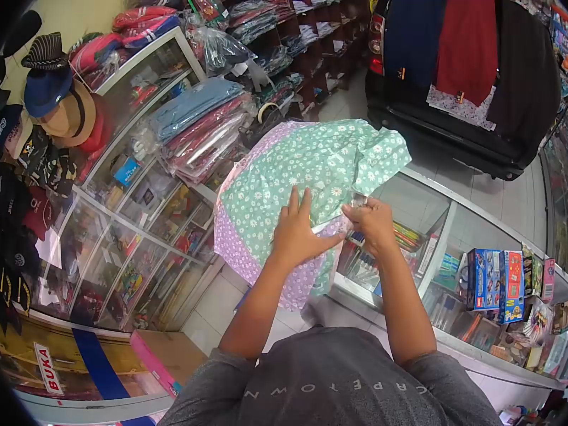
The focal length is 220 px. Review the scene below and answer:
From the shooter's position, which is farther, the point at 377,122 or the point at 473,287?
the point at 377,122

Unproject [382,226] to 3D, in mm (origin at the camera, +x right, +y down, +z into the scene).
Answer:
(185, 27, 382)

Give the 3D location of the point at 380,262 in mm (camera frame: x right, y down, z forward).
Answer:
(182, 95, 378)

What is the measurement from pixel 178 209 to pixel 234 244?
91.2 centimetres

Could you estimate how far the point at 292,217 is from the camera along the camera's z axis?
0.450 m

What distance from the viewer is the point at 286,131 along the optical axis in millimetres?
619

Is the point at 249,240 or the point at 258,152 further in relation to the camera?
the point at 258,152

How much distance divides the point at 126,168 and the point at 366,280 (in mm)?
1087

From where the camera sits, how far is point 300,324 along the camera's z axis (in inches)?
51.96

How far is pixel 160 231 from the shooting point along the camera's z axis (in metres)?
1.211

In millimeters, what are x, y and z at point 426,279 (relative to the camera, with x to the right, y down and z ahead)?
(325, 156, 407)

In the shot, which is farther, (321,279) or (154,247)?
(154,247)

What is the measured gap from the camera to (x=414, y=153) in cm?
147.3

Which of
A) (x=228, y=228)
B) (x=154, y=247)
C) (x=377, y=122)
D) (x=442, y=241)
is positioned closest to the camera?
(x=442, y=241)

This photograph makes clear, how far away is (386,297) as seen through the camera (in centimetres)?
36.1

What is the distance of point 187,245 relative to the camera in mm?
1389

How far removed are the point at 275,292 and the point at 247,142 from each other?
466 millimetres

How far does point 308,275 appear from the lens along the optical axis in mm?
459

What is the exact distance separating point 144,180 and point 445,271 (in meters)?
1.526

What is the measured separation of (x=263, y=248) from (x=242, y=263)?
0.085 metres

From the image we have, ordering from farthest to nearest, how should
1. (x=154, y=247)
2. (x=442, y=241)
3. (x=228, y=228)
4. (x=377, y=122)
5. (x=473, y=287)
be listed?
(x=377, y=122)
(x=154, y=247)
(x=228, y=228)
(x=442, y=241)
(x=473, y=287)

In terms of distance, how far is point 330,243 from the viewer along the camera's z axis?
427 millimetres

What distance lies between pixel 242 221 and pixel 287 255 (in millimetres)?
203
